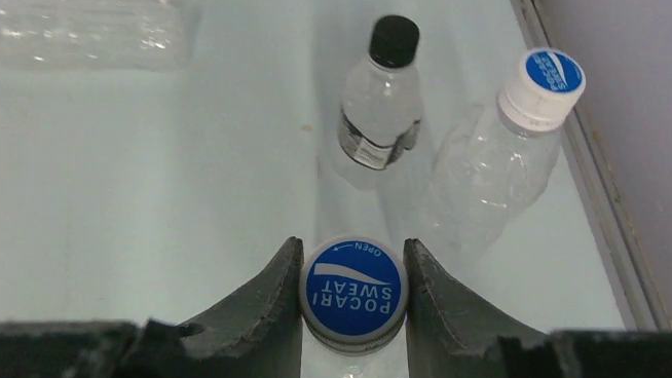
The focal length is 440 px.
Which is closer to where the photo was taken from, the blue-topped cap @ (352, 276) or the white cap @ (544, 89)? the blue-topped cap
